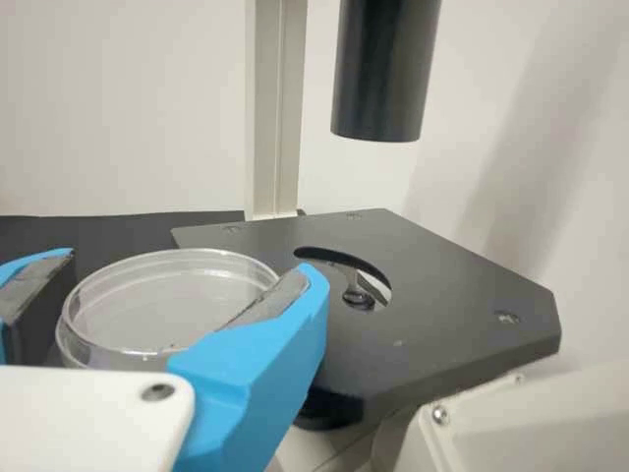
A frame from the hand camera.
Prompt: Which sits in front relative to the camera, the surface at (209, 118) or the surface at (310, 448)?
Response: The surface at (310, 448)

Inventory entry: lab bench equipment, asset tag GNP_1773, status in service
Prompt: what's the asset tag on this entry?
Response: The asset tag is GNP_1773.

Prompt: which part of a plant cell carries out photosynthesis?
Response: Photosynthesis takes place in the chloroplasts.

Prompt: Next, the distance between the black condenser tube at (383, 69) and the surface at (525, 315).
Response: 14.6 cm

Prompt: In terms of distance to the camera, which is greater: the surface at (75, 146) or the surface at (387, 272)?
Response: The surface at (75, 146)

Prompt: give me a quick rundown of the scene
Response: A gripper with blue fingers is at the lower left, with a clear round dish between them. Next to it is a flat black platform with an opening, with a black cylinder hanging above and a pale upright post behind. The wall in the background is plain and light coloured.

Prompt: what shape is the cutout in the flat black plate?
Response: The cutout is round.

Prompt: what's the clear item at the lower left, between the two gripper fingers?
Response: a petri dish

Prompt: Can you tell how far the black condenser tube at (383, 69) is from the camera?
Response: 21.3 cm

